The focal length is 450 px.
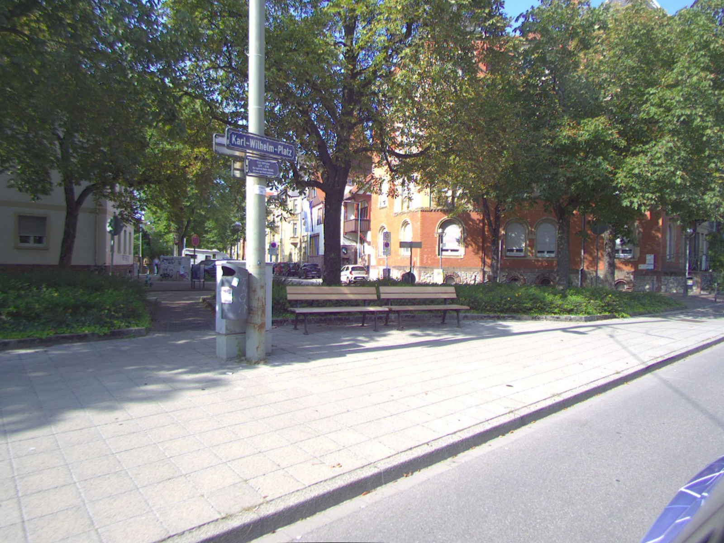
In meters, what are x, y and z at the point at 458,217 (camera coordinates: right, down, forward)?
(6.62, -3.60, 31.51)

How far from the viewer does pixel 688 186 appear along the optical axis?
1351 centimetres

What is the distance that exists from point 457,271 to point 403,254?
4553 mm

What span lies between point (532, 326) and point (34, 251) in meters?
24.0

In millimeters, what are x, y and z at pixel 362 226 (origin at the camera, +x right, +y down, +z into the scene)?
(-28, -4876, 50148)

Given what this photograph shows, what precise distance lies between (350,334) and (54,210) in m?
22.0

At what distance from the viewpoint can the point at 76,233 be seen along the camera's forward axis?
23483 millimetres

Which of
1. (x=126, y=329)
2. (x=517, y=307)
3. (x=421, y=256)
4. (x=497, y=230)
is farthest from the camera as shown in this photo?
(x=421, y=256)

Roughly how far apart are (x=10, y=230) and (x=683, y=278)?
38289mm

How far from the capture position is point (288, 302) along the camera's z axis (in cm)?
958

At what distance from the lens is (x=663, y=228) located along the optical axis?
96.8 ft

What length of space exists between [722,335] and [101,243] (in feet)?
87.3

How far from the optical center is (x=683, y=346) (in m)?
8.99

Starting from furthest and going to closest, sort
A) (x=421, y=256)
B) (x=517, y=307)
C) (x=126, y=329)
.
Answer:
1. (x=421, y=256)
2. (x=517, y=307)
3. (x=126, y=329)

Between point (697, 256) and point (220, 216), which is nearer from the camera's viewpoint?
point (697, 256)

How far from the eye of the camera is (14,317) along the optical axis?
630 cm

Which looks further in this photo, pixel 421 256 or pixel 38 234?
pixel 421 256

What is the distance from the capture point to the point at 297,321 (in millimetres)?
9302

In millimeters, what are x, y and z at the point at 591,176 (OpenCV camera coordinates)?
(6833, -2741, 13849)

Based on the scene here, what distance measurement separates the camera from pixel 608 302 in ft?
44.1

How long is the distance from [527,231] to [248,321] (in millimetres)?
28871

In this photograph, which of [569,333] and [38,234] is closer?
[569,333]

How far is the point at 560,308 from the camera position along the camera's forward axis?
1199cm
